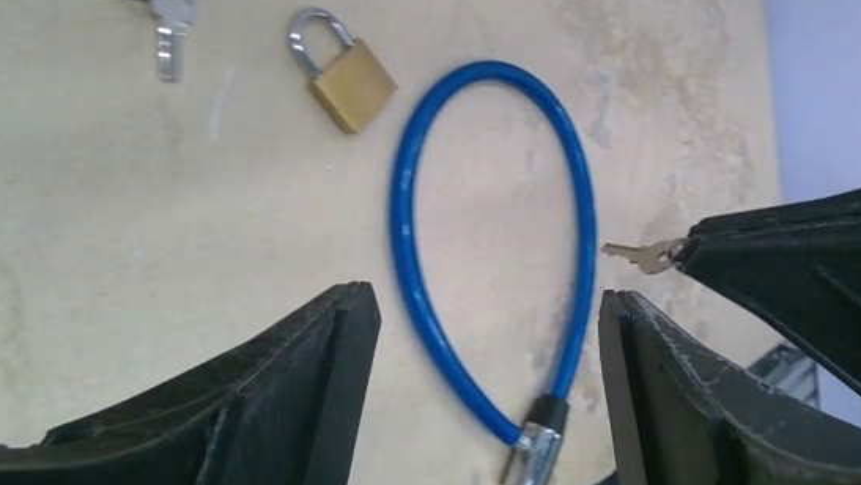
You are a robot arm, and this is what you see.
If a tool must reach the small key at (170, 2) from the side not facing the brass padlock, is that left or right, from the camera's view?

left

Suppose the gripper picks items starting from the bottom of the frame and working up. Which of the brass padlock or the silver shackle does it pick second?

the silver shackle

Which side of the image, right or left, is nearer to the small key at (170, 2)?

left

